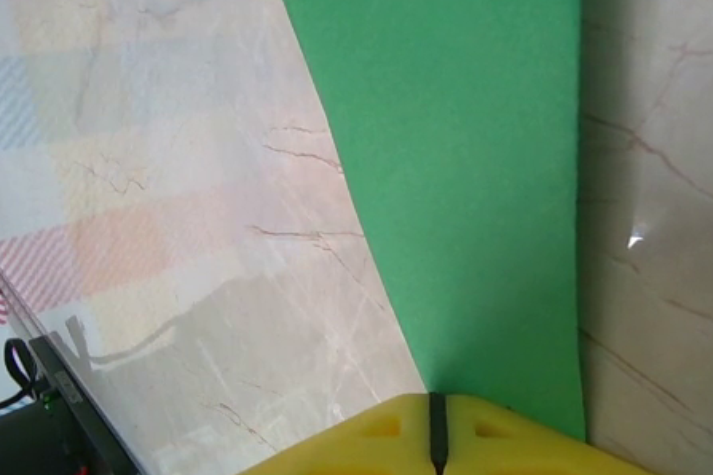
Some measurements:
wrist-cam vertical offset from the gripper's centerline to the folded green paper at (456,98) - Up by 0.051 m
